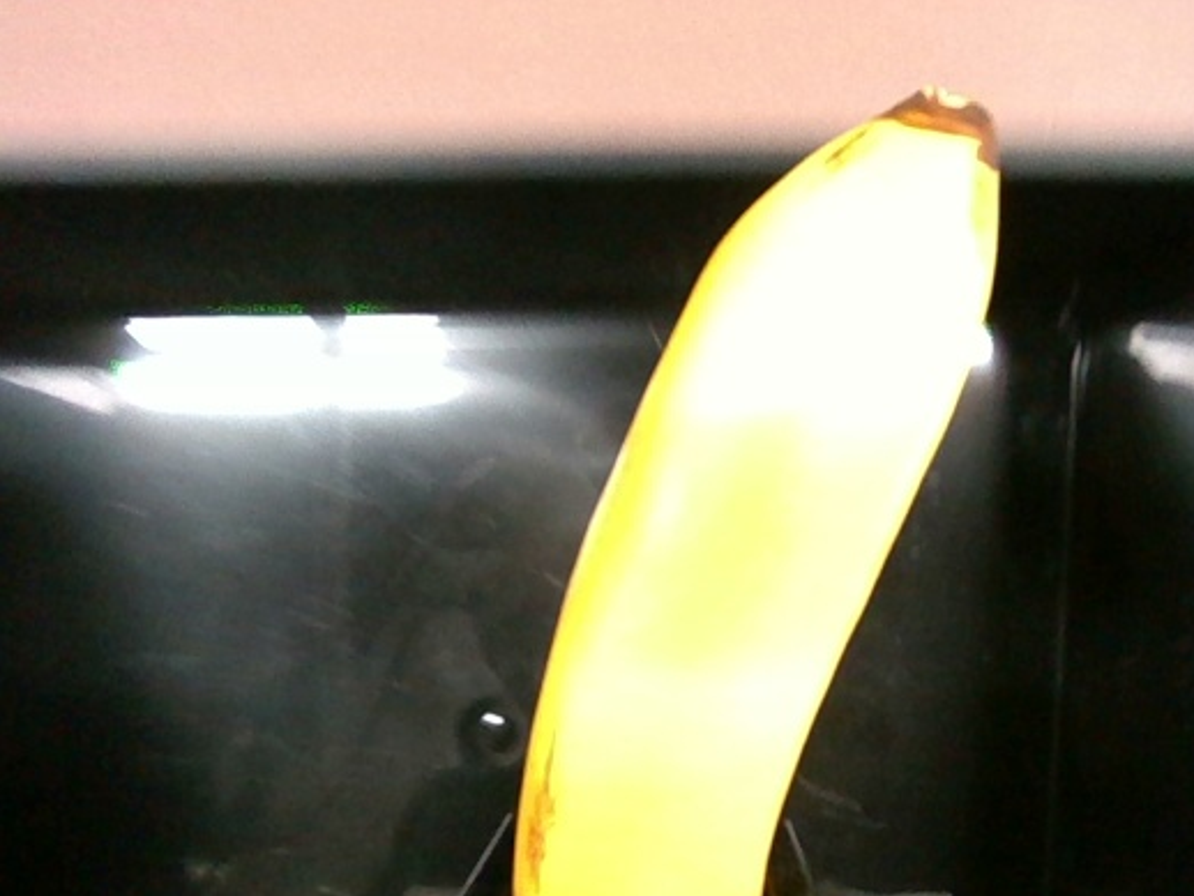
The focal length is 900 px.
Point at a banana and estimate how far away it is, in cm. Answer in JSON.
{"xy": [798, 401], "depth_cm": 10.2}
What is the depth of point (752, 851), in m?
0.12
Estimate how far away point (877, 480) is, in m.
0.11
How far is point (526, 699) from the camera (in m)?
0.23
